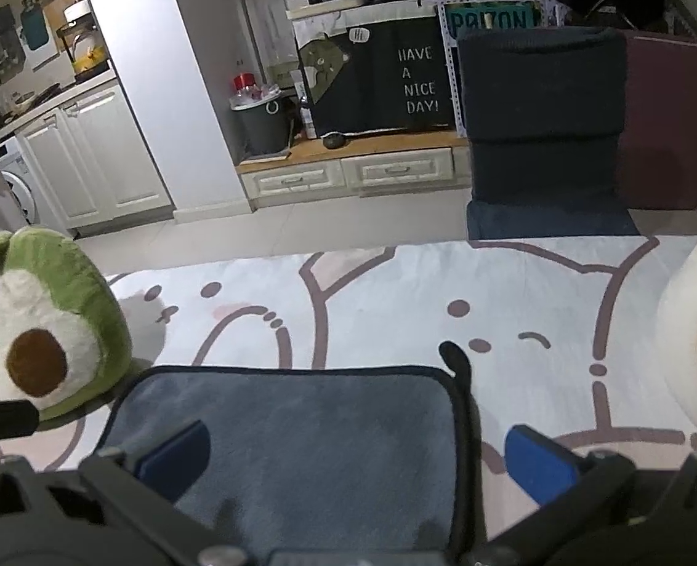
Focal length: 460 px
Input: Which has the larger depth value, the point at x=540, y=71 or the point at x=117, y=329? Tell me briefly.
Output: The point at x=540, y=71 sits farther back.
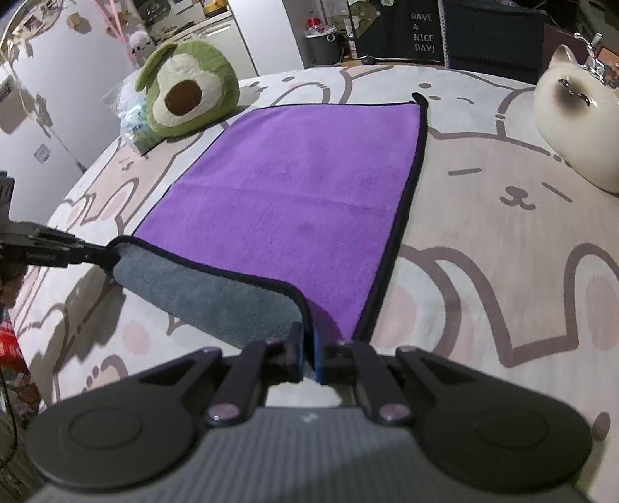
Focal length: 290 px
Input: Which has the larger depth value, the point at x=428, y=312 or the point at x=318, y=240? Tell me briefly.
Output: The point at x=318, y=240 sits farther back.
